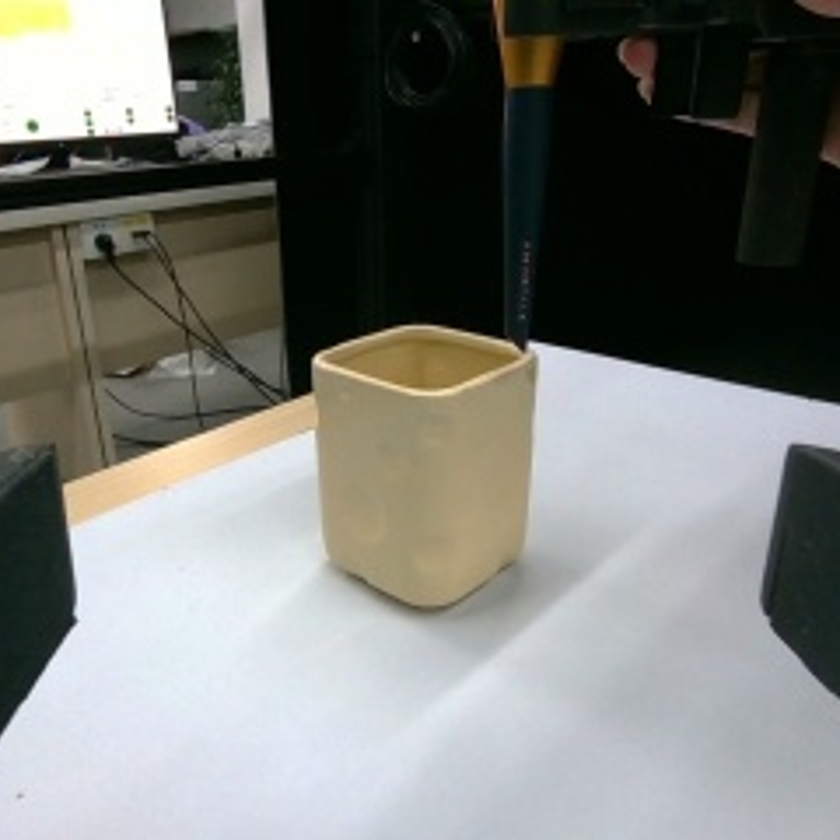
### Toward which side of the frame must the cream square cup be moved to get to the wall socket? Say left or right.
left

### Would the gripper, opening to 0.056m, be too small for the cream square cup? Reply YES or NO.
YES

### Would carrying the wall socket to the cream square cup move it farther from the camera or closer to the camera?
closer

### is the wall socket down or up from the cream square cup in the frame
up

